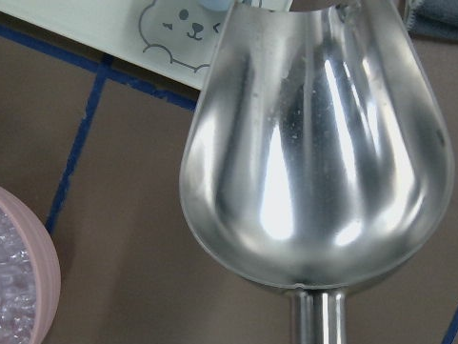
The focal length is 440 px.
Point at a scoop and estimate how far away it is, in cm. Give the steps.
Location: (315, 162)
Endpoints: (189, 228), (434, 228)
Size in the image = 434 - 189 = 245 px
True size ≈ 8.4 cm
Distance = focal length * true size / size in the image = 440 * 8.4 / 245 = 15.1 cm
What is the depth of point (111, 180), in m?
0.412
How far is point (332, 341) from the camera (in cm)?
12.3
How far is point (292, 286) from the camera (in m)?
0.137
